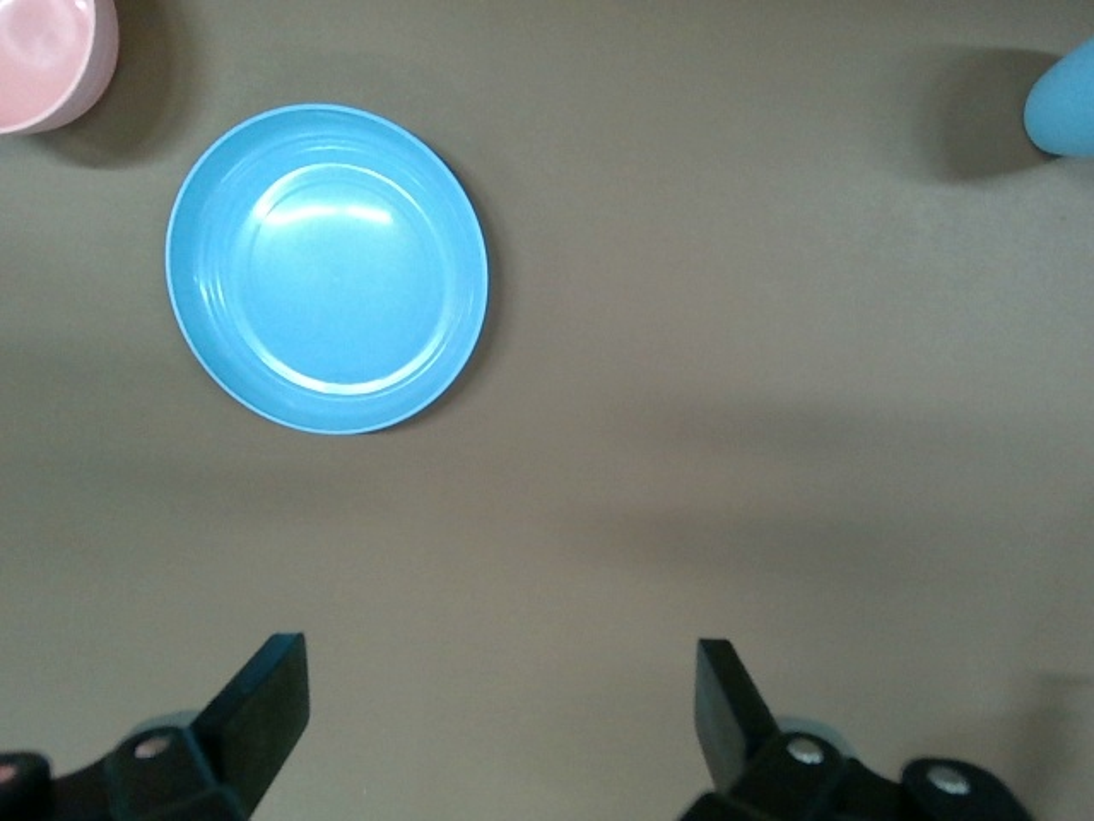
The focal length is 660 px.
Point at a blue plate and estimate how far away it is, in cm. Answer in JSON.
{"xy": [327, 271], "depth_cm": 42.3}
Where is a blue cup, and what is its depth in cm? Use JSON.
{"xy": [1064, 96], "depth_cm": 36.7}
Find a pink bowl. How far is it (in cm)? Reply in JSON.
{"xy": [43, 60], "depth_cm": 39.2}
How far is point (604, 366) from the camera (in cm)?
44.0
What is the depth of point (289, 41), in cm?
40.0
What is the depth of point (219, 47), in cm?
40.0
